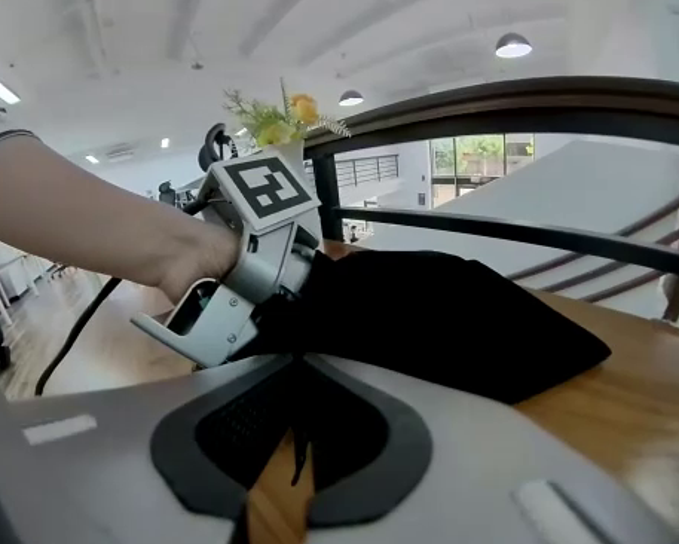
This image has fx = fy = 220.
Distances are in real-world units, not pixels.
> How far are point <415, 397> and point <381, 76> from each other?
612.0 cm.
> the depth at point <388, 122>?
41.3 cm.
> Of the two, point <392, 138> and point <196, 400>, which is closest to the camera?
Point <196, 400>.
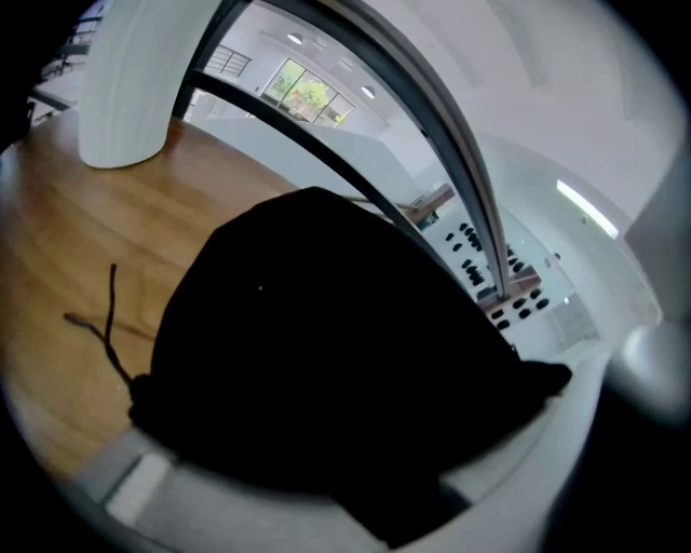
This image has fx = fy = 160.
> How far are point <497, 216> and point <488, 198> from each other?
9.3 cm.
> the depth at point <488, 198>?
33.0 cm.
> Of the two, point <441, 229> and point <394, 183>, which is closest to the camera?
Point <394, 183>.
